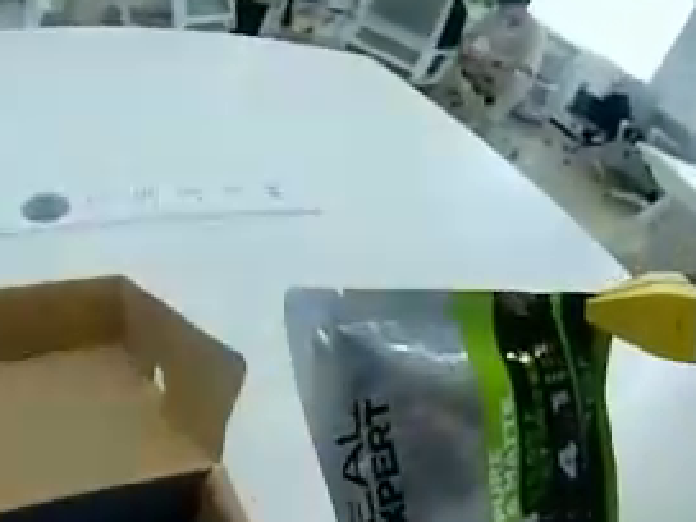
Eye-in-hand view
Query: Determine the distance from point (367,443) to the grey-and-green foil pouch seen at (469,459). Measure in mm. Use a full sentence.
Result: The distance separating point (367,443) and the grey-and-green foil pouch seen at (469,459) is roughly 37 millimetres.
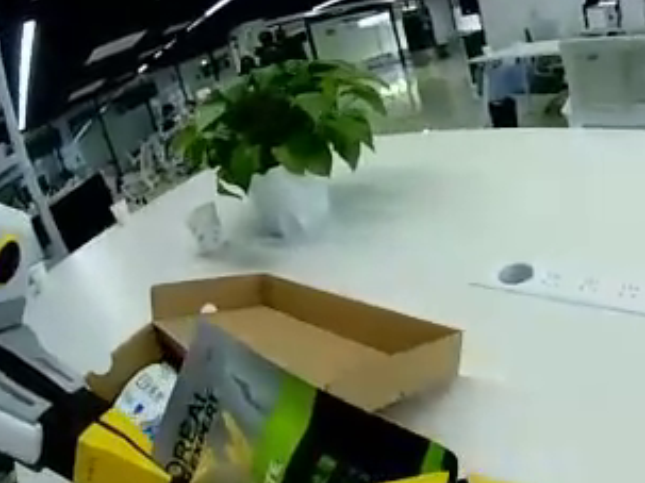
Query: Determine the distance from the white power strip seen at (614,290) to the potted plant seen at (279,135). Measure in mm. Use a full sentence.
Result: The distance separating the white power strip seen at (614,290) and the potted plant seen at (279,135) is roughly 537 millimetres.
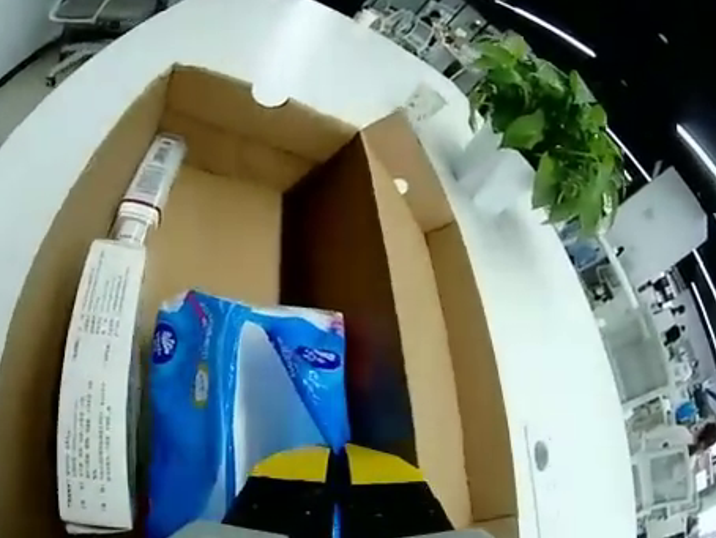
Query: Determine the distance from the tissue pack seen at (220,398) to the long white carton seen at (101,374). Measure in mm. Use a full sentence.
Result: The distance separating the tissue pack seen at (220,398) and the long white carton seen at (101,374) is roughly 46 millimetres.
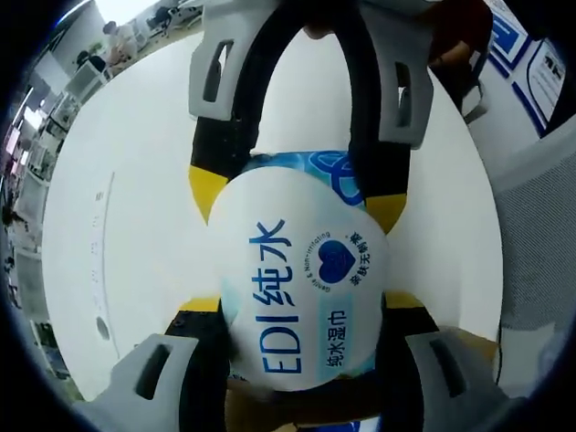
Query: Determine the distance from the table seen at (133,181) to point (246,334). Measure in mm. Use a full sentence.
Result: The distance separating the table seen at (133,181) and point (246,334) is roughly 245 millimetres.
